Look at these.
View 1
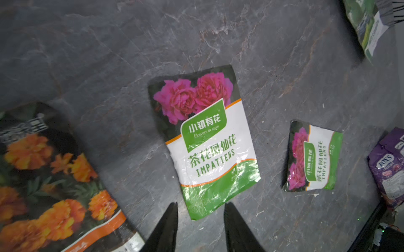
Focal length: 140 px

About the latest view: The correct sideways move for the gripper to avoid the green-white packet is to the left.
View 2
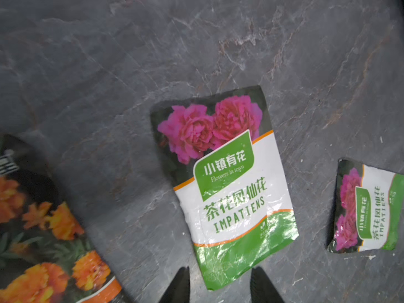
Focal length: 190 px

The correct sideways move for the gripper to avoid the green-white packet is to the left.
